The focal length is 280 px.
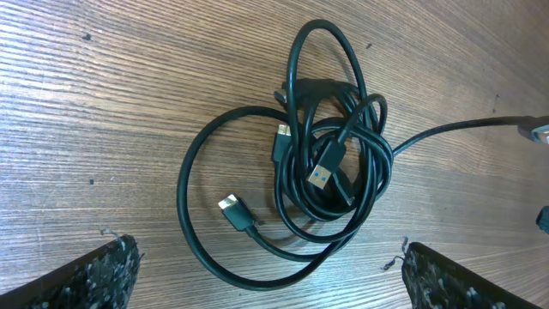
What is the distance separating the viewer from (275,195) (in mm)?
203

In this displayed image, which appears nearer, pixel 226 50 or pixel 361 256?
pixel 226 50

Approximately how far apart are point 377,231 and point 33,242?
26.6 centimetres

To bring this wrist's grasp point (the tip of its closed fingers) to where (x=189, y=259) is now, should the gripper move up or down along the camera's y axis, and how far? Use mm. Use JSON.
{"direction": "down", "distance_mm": 36}

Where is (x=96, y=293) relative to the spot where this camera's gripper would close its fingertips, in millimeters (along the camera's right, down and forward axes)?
(-47, 4, -21)

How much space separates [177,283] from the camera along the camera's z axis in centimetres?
18.4

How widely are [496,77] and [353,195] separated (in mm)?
283

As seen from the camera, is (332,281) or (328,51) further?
(332,281)

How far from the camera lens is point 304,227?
0.230 meters

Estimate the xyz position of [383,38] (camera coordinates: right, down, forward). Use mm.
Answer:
(97, -104, 246)

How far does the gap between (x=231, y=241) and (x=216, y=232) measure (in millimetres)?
14

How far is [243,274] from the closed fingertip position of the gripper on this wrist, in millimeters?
128

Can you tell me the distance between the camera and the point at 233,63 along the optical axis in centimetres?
18.2

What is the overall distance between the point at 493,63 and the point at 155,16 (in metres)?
0.390

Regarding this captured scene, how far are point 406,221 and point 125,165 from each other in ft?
0.904

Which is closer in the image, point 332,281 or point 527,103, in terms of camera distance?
point 332,281

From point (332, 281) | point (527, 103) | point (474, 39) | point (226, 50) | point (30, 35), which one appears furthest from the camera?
point (527, 103)

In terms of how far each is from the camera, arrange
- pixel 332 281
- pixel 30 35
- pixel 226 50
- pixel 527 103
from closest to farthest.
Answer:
pixel 30 35
pixel 226 50
pixel 332 281
pixel 527 103

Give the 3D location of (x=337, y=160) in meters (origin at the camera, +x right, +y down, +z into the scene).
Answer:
(0.040, 0.003, 0.176)

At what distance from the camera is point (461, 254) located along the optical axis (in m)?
0.371

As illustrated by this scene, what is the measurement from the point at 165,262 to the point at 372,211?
19.0 cm

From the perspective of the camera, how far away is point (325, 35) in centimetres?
21.5

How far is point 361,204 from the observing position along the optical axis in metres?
0.226

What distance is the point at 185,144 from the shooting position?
0.572 feet

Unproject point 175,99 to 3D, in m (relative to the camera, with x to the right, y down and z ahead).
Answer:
(-0.060, -0.033, 0.168)

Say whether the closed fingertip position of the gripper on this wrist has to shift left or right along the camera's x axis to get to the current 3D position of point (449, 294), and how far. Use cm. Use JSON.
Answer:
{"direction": "right", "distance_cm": 4.7}

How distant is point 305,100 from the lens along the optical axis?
181 mm
